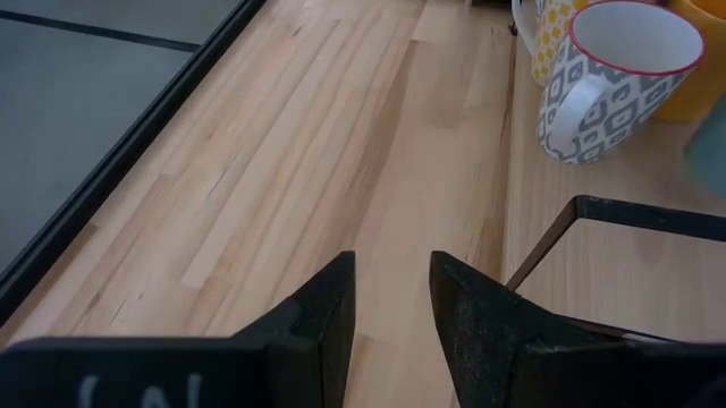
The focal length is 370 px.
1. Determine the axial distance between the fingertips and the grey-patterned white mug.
About 0.154 m
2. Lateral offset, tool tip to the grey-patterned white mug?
0.149 m right
